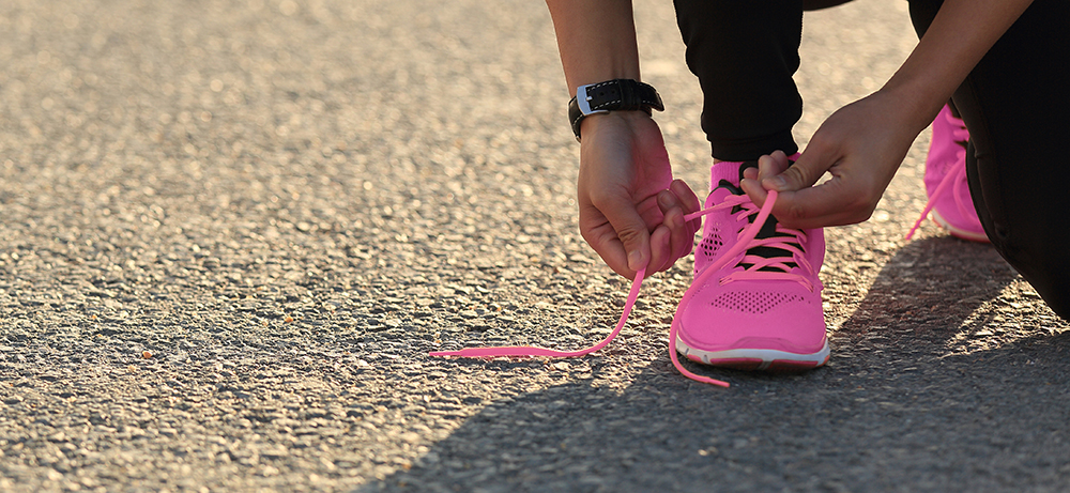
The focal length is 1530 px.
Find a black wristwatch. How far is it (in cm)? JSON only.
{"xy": [612, 99], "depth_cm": 101.3}
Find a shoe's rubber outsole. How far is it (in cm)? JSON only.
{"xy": [757, 358], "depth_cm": 95.3}
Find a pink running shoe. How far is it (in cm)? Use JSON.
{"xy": [751, 288], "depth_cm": 98.7}
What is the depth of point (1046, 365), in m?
0.97
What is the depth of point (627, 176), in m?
0.99
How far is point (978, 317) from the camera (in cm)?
105.7
